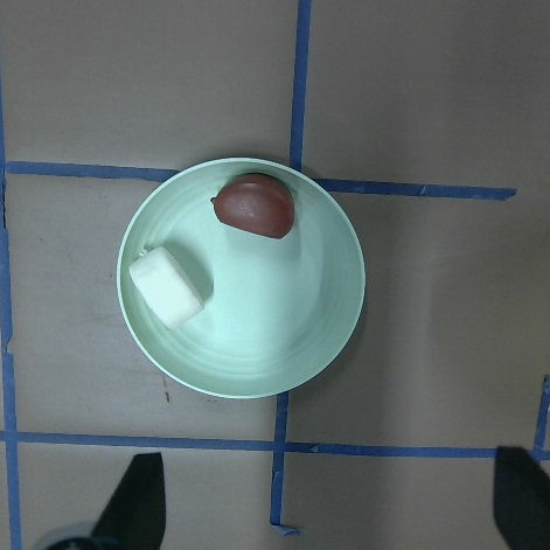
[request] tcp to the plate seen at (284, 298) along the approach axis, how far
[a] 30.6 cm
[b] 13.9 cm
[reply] a
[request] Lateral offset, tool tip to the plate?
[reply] 1.4 cm to the left.
